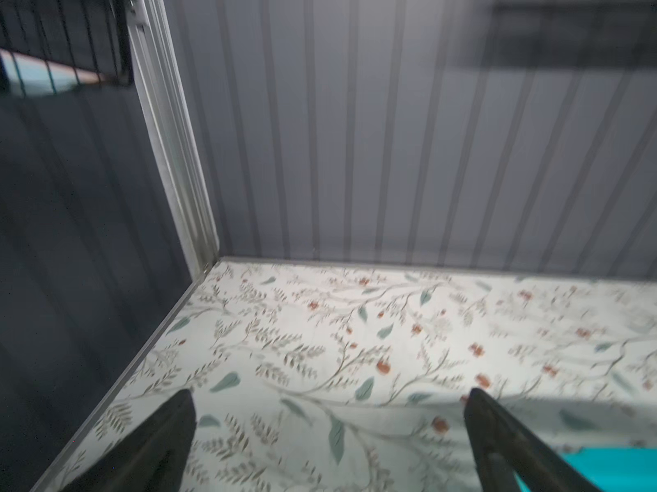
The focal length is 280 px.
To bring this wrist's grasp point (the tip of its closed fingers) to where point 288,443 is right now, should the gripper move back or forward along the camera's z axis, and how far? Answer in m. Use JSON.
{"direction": "forward", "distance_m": 0.155}

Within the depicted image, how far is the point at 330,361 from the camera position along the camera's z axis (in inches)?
12.59

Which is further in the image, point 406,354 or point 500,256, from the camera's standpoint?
point 500,256

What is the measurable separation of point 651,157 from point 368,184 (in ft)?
1.249

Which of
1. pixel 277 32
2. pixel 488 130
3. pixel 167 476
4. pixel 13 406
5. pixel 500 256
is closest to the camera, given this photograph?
pixel 167 476

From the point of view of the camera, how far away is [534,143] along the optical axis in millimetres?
378

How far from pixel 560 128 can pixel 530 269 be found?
0.723 feet

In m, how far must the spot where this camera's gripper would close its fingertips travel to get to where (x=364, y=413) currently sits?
0.207

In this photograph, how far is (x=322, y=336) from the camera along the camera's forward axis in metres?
0.350

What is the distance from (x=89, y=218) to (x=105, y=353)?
0.449ft

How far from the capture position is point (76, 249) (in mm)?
275

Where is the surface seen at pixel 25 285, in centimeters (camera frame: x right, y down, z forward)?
(-25.4, 3.1, 23.2)

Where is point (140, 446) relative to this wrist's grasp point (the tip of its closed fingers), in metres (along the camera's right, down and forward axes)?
(-0.047, -0.003, -0.026)

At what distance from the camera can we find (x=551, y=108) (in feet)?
1.162

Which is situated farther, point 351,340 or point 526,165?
point 526,165

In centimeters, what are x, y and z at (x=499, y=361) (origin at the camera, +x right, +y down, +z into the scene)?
(19.6, 12.4, 31.7)

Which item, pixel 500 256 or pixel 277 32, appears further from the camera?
pixel 500 256

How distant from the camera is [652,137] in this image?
1.189ft

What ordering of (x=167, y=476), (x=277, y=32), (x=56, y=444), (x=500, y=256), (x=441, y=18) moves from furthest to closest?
(x=500, y=256) → (x=277, y=32) → (x=441, y=18) → (x=56, y=444) → (x=167, y=476)

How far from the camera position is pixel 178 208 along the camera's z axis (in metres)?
0.421

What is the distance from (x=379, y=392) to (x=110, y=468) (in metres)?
0.266

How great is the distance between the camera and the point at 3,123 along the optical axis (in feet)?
0.706

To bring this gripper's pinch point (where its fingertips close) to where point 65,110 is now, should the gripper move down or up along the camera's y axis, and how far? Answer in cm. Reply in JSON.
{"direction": "up", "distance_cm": 17.0}

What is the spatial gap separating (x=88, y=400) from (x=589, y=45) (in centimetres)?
65.5

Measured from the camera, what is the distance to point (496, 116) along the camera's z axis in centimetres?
36.4

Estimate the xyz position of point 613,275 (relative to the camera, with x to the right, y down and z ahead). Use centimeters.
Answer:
(48.3, 4.7, 46.9)

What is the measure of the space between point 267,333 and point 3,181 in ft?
0.889
